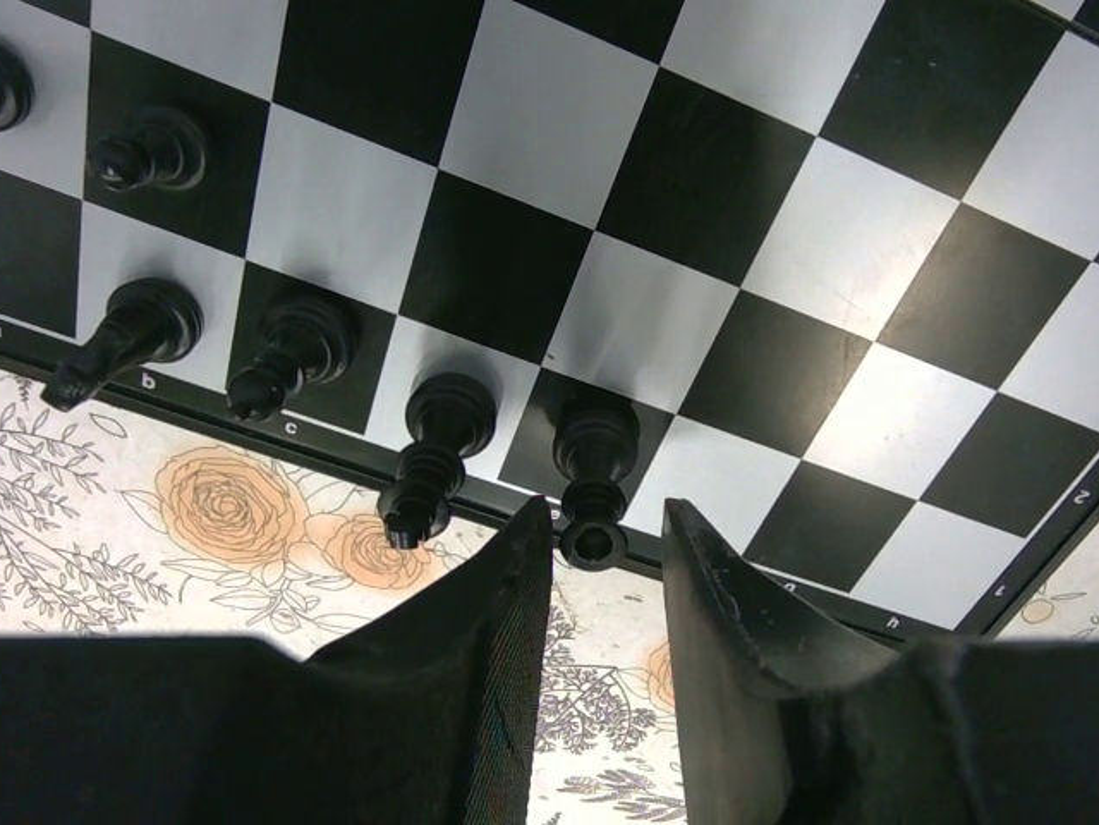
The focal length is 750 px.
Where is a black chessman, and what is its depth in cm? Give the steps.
Location: (148, 330)
Edges: (58, 364), (196, 301)
Size in the image = sqrt((196 - 58)^2 + (364 - 301)^2) = 152 px
Actual size ≈ 2.9 cm
Distance = focal length * actual size / size in the image = 750 * 2.9 / 152 = 14.3 cm
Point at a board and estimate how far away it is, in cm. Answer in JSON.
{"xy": [907, 232], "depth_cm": 14.5}
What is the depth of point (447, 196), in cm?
14.2
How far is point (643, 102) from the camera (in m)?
0.133
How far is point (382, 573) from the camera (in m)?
0.210
